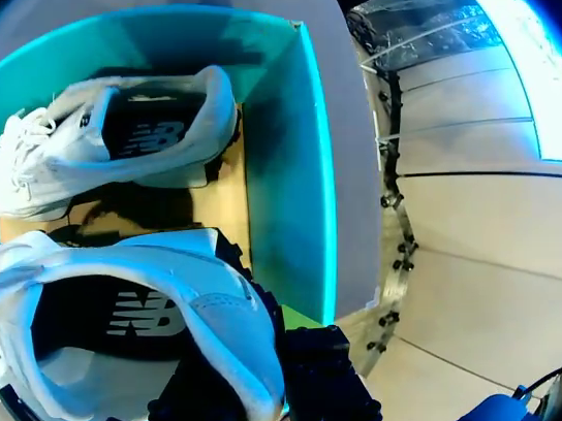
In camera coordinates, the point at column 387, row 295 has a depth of 163.9 centimeters.
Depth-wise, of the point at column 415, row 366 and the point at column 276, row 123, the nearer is the point at column 276, row 123.
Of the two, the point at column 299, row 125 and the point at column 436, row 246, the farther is the point at column 436, row 246.
